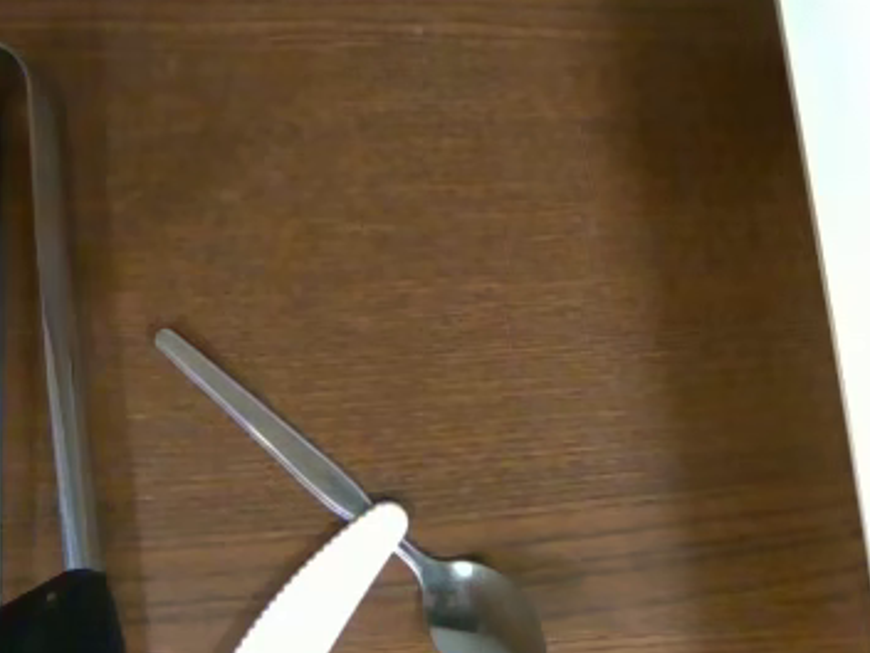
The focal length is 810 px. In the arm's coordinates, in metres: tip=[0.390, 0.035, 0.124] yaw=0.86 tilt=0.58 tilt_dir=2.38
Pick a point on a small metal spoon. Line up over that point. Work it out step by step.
Small metal spoon: at (359, 505)
Spot straight below the gripper: (484, 501)
Offset right in the image ≈ -0.035 m
Offset up in the image ≈ -0.001 m
Image right, in the arm's axes = (cos(yaw), sin(yaw)) = (cos(0.86), sin(0.86)) = (0.652, 0.758)
Image up, in the arm's axes = (-sin(yaw), cos(yaw)) = (-0.758, 0.652)
Move = offset right · image right + offset up · image up = -0.035 · (0.652, 0.758) + (-0.001) · (-0.758, 0.652) = (-0.022, -0.027) m
Goal = tip + move = (0.390, 0.035) + (-0.022, -0.027) = (0.368, 0.008) m
Length of the move = √((-0.022)² + (-0.027)²) = 0.035 m
Lined up already (within 0.02 m)? 0.035 ≥ 0.02, so no
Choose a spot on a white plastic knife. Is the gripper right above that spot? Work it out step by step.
White plastic knife: at (300, 651)
Spot straight below the gripper: (484, 501)
Offset right in the image ≈ -0.050 m
Offset up in the image ≈ -0.040 m
Image right, in the arm's axes = (cos(yaw), sin(yaw)) = (cos(0.86), sin(0.86)) = (0.652, 0.758)
Image up, in the arm's axes = (-sin(yaw), cos(yaw)) = (-0.758, 0.652)
Move = offset right · image right + offset up · image up = -0.050 · (0.652, 0.758) + (-0.040) · (-0.758, 0.652) = (-0.002, -0.064) m
Goal = tip + move = (0.390, 0.035) + (-0.002, -0.064) = (0.388, -0.029) m
Length of the move = √((-0.002)² + (-0.064)²) = 0.064 m
Lined up (within 0.02 m)? 0.064 ≥ 0.02, so no
